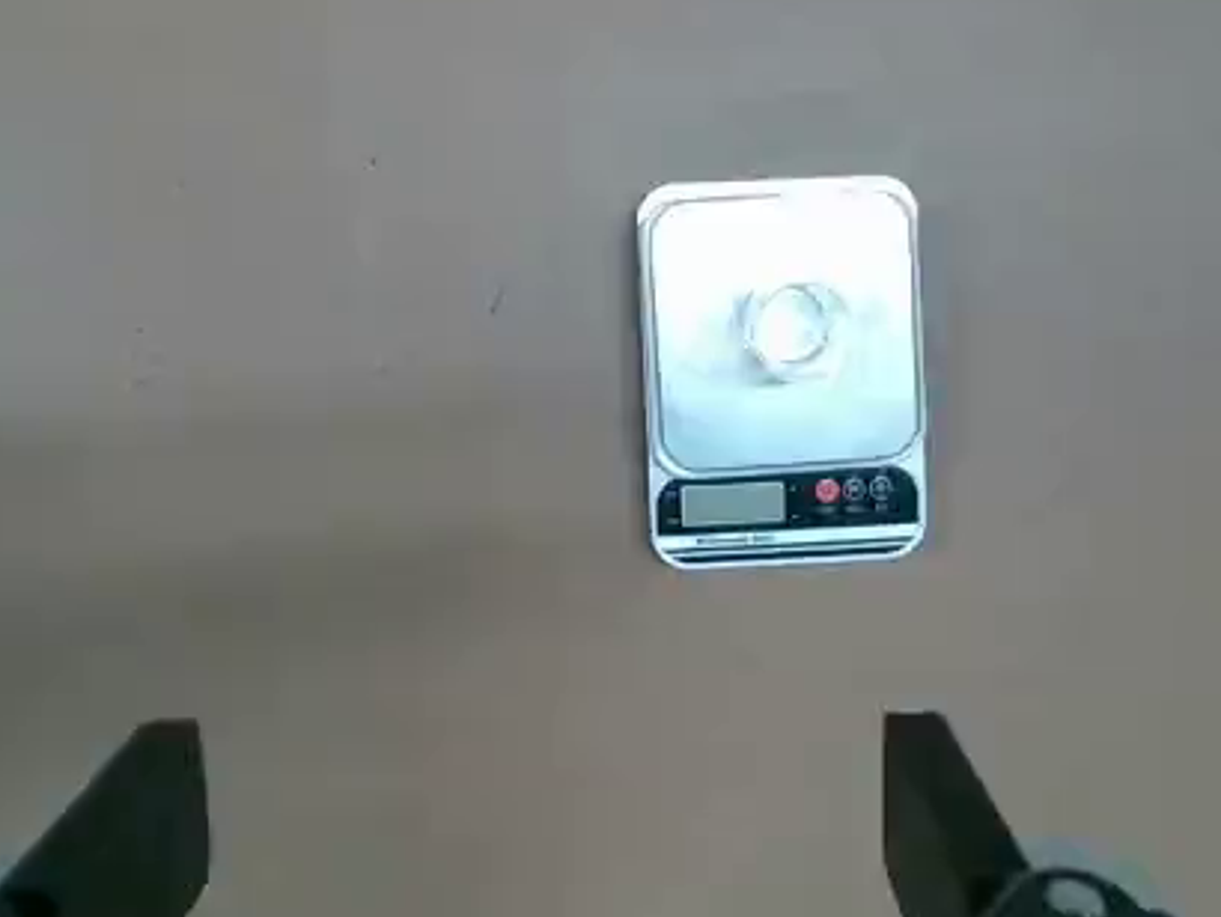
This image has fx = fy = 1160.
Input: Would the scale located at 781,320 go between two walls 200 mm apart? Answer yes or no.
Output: yes
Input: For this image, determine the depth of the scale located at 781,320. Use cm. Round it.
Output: roughly 59 cm
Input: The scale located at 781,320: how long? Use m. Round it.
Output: roughly 0.20 m
